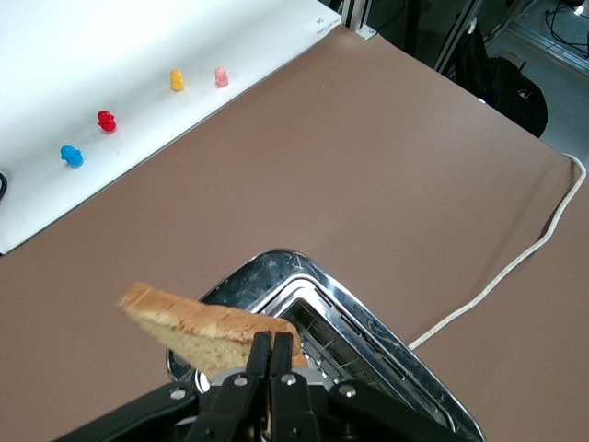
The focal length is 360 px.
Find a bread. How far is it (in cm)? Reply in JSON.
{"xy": [212, 336], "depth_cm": 16.9}
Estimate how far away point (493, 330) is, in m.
0.47
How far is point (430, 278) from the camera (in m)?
0.49
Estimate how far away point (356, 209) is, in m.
0.54
